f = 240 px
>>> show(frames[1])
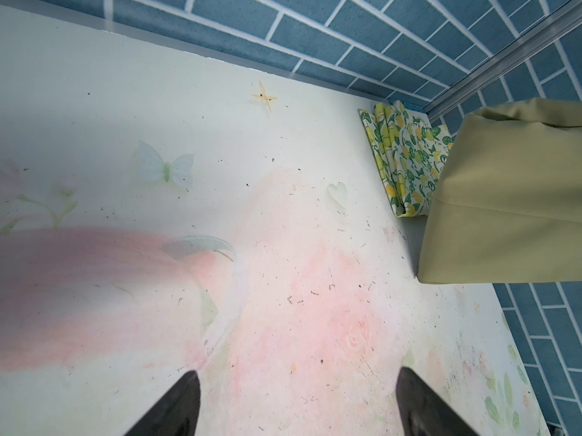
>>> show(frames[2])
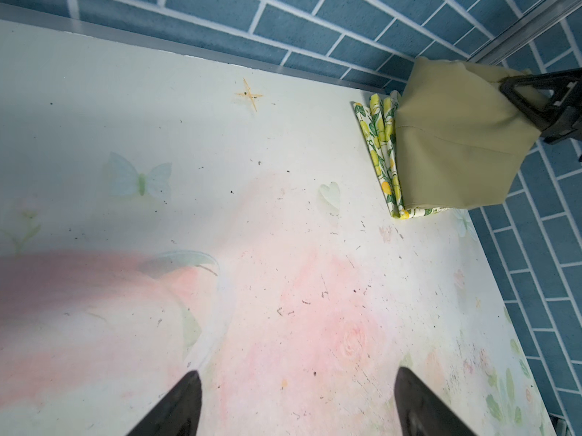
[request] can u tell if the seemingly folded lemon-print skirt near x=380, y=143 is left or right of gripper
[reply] right
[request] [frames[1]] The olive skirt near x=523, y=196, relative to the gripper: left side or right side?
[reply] right
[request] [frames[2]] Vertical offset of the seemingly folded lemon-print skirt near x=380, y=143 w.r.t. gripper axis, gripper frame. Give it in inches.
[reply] up: 1.4 in
